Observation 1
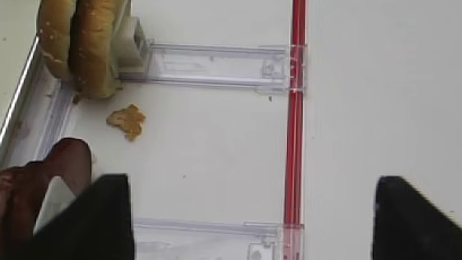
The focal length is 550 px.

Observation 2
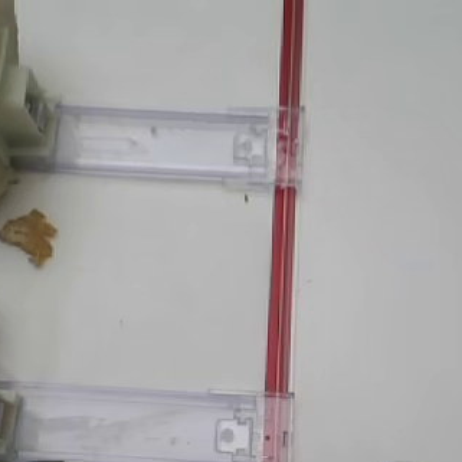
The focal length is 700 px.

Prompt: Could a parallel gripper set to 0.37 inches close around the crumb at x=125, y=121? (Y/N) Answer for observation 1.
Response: N

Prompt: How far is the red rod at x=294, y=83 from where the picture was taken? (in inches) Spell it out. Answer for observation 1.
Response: sixteen inches

